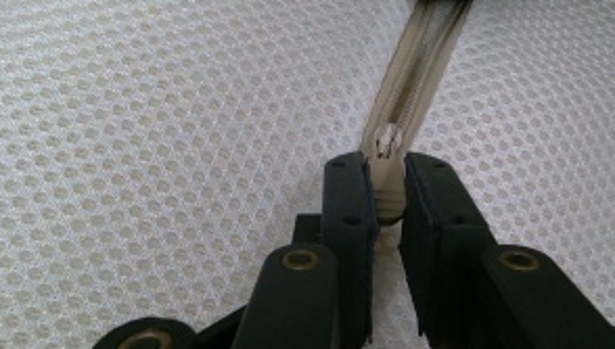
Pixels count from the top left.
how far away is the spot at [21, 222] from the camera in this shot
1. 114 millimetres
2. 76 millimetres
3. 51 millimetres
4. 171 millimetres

1.

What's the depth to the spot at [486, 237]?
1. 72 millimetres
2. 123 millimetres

1.

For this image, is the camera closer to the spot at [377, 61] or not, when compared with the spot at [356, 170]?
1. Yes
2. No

2.

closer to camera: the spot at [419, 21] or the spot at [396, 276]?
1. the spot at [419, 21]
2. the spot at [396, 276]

2.

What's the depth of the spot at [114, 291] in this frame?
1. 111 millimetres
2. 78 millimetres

1.

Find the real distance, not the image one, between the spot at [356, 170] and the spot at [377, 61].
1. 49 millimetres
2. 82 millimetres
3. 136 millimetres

1.

